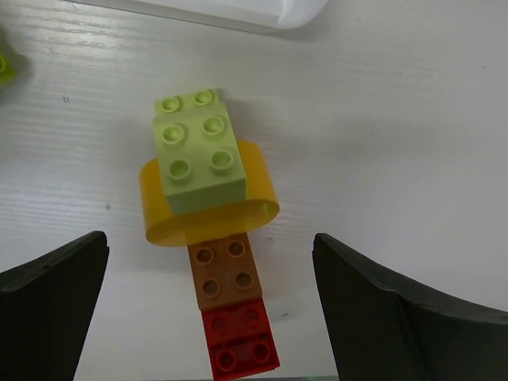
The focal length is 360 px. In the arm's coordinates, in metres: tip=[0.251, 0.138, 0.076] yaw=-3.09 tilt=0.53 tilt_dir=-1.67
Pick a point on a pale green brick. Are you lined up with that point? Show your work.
Pale green brick: pixel (197, 156)
Where the gripper would land: (207, 227)
Gap right in the image ≈ -0.004 m
Gap up in the image ≈ 0.036 m
Image right, in the arm's axes = (cos(yaw), sin(yaw)) = (cos(-3.09), sin(-3.09)) = (-0.999, -0.052)
Image up, in the arm's axes = (-sin(yaw), cos(yaw)) = (0.052, -0.999)
Move = gap right × image right + gap up × image up = -0.004 × (-0.999, -0.052) + 0.036 × (0.052, -0.999) = (0.006, -0.036) m
New position = tip + move = (0.251, 0.138) + (0.006, -0.036) = (0.257, 0.102) m
Distance to move = √(0.006² + (-0.036)²) = 0.036 m
Lined up (within 0.02 m)? 0.036 ≥ 0.02, so no
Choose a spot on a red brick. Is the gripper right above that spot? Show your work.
Red brick: pixel (241, 340)
Where the gripper would land: (207, 227)
Gap right in the image ≈ 0.015 m
Gap up in the image ≈ -0.053 m
Image right, in the arm's axes = (cos(yaw), sin(yaw)) = (cos(-3.09), sin(-3.09)) = (-0.999, -0.052)
Image up, in the arm's axes = (-sin(yaw), cos(yaw)) = (0.052, -0.999)
Move = gap right × image right + gap up × image up = 0.015 × (-0.999, -0.052) + (-0.053) × (0.052, -0.999) = (-0.018, 0.052) m
New position = tip + move = (0.251, 0.138) + (-0.018, 0.052) = (0.233, 0.190) m
Distance to move = √((-0.018)² + 0.052²) = 0.055 m
Lined up (within 0.02 m)? 0.055 ≥ 0.02, so no
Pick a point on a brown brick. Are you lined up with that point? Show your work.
Brown brick: pixel (224, 271)
Where the gripper would land: (207, 227)
Gap right in the image ≈ 0.008 m
Gap up in the image ≈ -0.024 m
Image right, in the arm's axes = (cos(yaw), sin(yaw)) = (cos(-3.09), sin(-3.09)) = (-0.999, -0.052)
Image up, in the arm's axes = (-sin(yaw), cos(yaw)) = (0.052, -0.999)
Move = gap right × image right + gap up × image up = 0.008 × (-0.999, -0.052) + (-0.024) × (0.052, -0.999) = (-0.009, 0.024) m
New position = tip + move = (0.251, 0.138) + (-0.009, 0.024) = (0.242, 0.162) m
Distance to move = √((-0.009)² + 0.024²) = 0.026 m
Lined up (within 0.02 m)? 0.026 ≥ 0.02, so no
